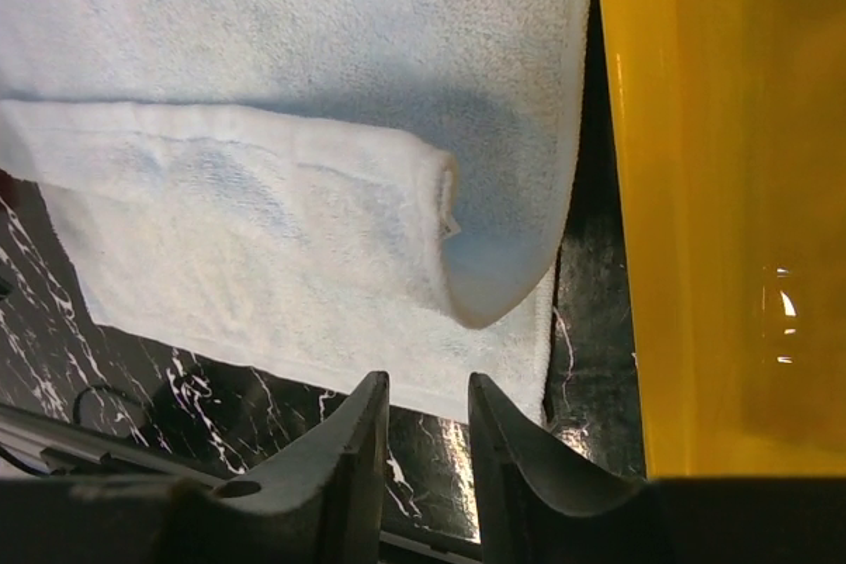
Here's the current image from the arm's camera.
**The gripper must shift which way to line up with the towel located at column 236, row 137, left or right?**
Left, no doubt.

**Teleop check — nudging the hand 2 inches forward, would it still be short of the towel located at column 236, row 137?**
yes

